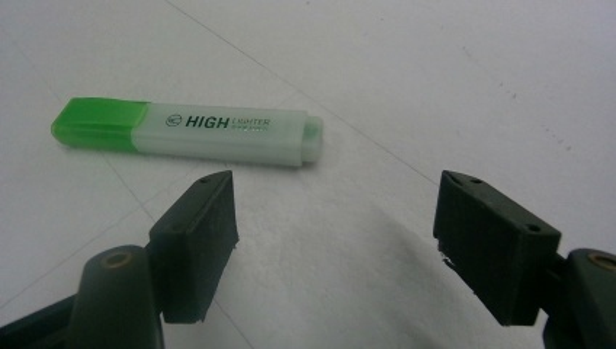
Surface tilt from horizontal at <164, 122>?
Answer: ~6°
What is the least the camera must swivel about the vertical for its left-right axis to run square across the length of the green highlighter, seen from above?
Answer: ~81°
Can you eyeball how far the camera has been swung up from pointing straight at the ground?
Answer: ~32°
